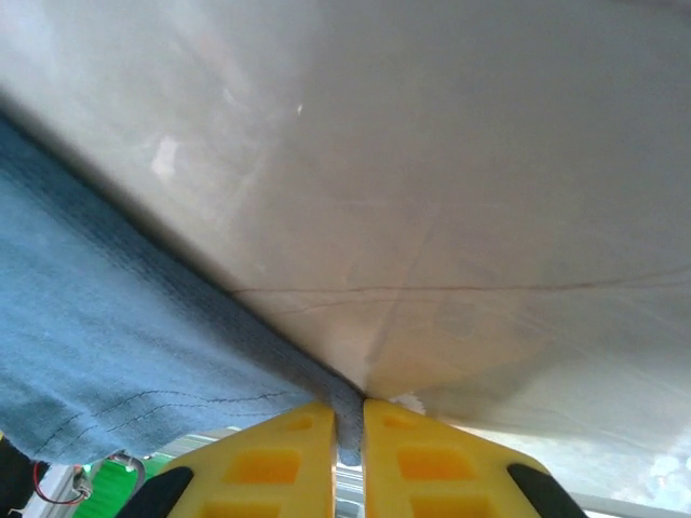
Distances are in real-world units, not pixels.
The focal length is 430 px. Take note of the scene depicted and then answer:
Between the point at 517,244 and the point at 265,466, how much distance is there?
0.056 metres

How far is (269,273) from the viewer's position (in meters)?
0.059

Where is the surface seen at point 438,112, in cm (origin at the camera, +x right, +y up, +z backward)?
(0.7, 1.1, -3.2)

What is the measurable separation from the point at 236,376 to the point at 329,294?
3.9cm

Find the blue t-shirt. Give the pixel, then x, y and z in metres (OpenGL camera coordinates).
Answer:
[109,357], at (-0.054, -0.023, -0.098)

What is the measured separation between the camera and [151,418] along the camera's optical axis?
0.412 feet

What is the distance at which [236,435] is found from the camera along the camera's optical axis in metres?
0.073

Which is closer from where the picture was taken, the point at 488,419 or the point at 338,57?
the point at 338,57

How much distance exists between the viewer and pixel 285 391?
0.086 meters

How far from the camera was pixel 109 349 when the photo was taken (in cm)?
9.3

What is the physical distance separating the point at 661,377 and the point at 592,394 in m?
0.011

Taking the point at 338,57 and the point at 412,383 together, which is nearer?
the point at 338,57

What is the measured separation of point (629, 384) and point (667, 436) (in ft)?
0.064

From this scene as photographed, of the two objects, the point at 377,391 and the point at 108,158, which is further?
the point at 377,391

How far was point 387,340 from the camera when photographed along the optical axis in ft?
0.217

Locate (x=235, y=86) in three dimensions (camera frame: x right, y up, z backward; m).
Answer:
(-0.009, 0.014, -0.035)

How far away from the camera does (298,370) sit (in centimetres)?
8.0

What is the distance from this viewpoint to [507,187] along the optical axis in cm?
3.6
